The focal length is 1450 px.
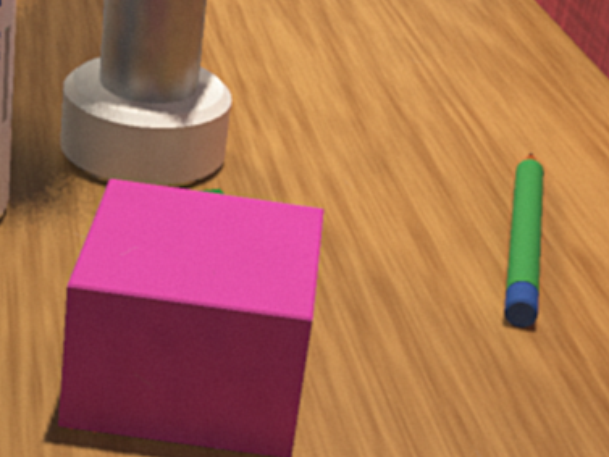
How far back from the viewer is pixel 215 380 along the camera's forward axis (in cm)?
45.8

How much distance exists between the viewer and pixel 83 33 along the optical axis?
766mm

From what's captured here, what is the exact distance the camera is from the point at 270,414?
463mm

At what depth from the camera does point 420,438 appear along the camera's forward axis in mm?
491

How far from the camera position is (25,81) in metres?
0.703

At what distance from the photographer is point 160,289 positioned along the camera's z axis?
1.472 feet

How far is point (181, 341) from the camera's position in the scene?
45.2 cm

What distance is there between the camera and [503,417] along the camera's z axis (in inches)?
19.98
